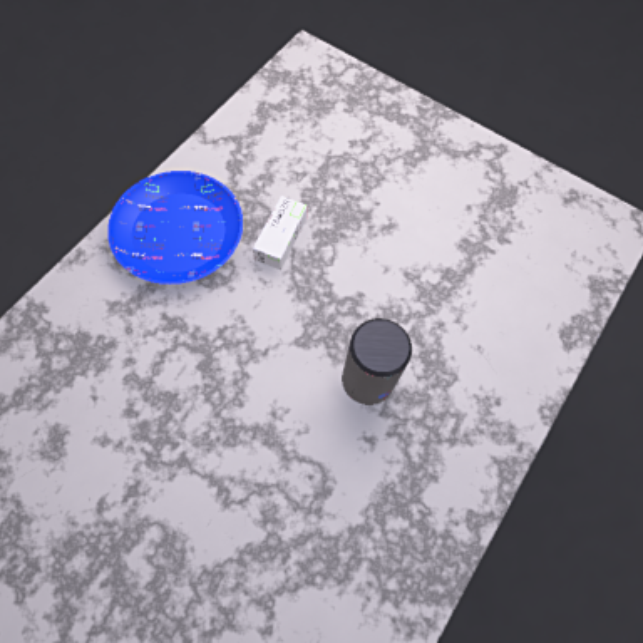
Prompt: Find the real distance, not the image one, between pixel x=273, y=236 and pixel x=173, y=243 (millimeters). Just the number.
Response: 140

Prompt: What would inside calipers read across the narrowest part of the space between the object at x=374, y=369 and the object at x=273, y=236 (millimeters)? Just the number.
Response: 158

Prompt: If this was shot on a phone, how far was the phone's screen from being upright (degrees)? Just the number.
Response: 67

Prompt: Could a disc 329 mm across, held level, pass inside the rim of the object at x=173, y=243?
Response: No.

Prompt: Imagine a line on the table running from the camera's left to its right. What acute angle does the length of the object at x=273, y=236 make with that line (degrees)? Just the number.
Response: 68

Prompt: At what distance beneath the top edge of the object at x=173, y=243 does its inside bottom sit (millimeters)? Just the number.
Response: 18

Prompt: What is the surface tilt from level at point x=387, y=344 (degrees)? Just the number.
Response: 0

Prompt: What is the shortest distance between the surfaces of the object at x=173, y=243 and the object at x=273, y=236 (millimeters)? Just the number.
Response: 22

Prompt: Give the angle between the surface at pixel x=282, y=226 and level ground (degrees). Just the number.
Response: 0

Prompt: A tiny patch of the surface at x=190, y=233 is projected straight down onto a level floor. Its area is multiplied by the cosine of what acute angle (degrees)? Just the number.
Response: 0

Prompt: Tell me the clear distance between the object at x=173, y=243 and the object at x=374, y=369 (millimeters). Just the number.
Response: 206

